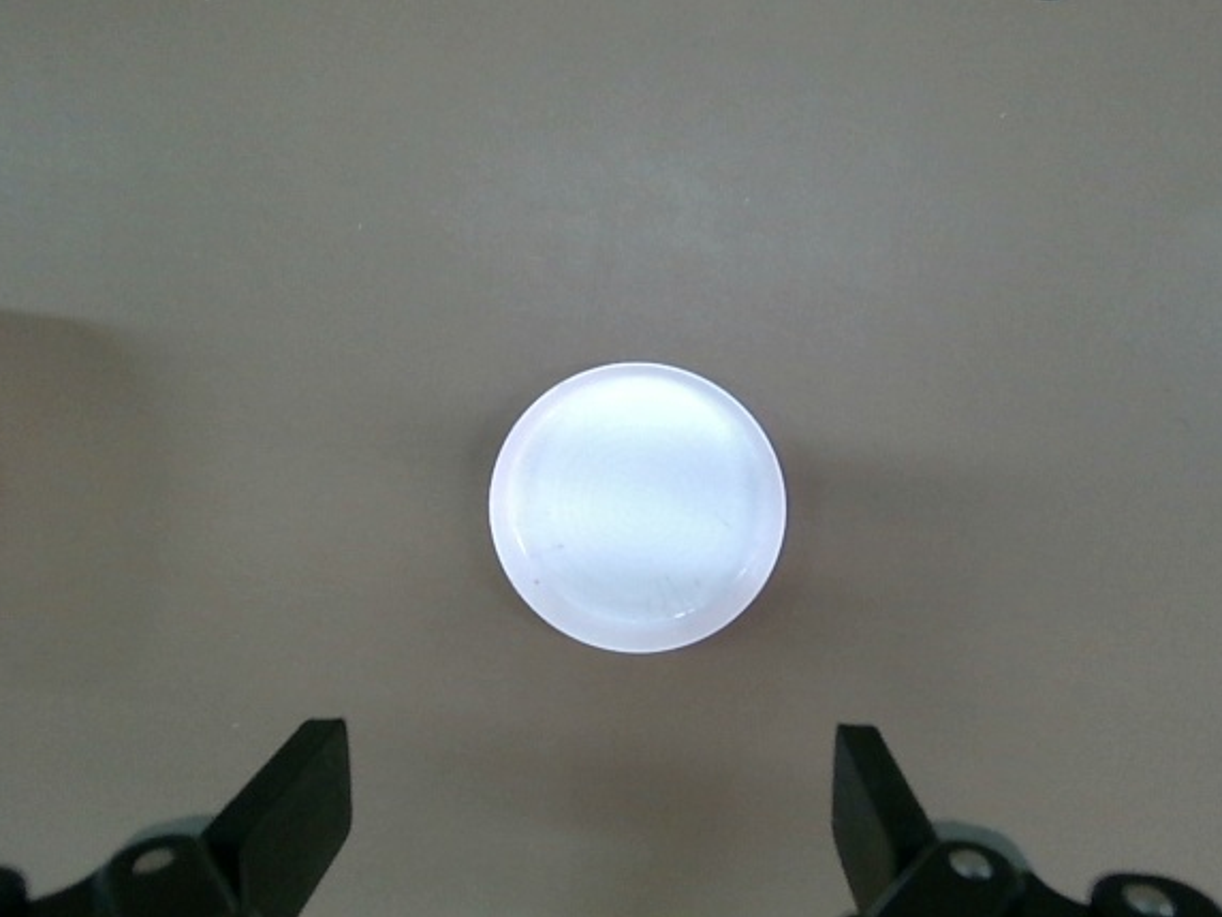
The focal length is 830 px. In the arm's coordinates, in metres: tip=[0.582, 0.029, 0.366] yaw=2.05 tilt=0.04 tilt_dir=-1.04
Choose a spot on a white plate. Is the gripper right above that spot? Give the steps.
White plate: at (637, 499)
Spot straight below the gripper: (657, 468)
Error right in the picture ≈ -0.012 m
Error up in the picture ≈ -0.019 m
Picture right, in the arm's axes = (cos(yaw), sin(yaw)) = (cos(2.05), sin(2.05)) = (-0.461, 0.887)
Picture up, in the arm's axes = (-sin(yaw), cos(yaw)) = (-0.887, -0.461)
Move = error right × picture right + error up × picture up = -0.012 × (-0.461, 0.887) + (-0.019) × (-0.887, -0.461) = (0.022, -0.002) m
New position = tip + move = (0.582, 0.029) + (0.022, -0.002) = (0.604, 0.027) m
Length of the move = √(0.022² + (-0.002)²) = 0.022 m
Lined up (within 0.02 m)? 0.022 ≥ 0.02, so no
